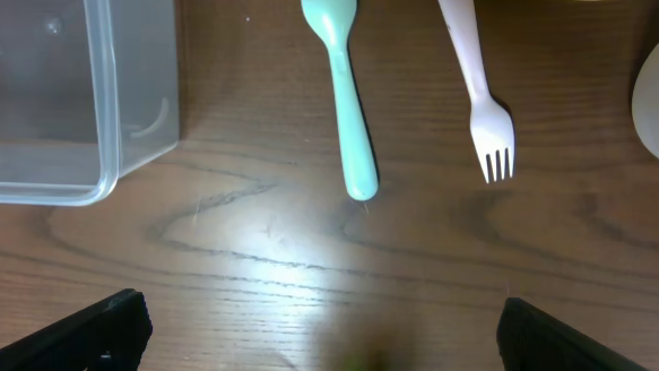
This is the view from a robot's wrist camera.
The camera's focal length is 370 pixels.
**Range to the spot at pixel (345, 235), in centimeters? Roughly is fine.**
27

**At which pixel can you see a mint spoon, and how far away, in centimeters? It may not be in the frame, in which case answer "NOT_FOUND".**
(344, 89), 24 cm

**What's the 3D distance the pale fork at (474, 89) to the spot at pixel (618, 268), in centimeters? Roughly is fine. It may not be in the frame, in which case answer "NOT_FOUND".**
17

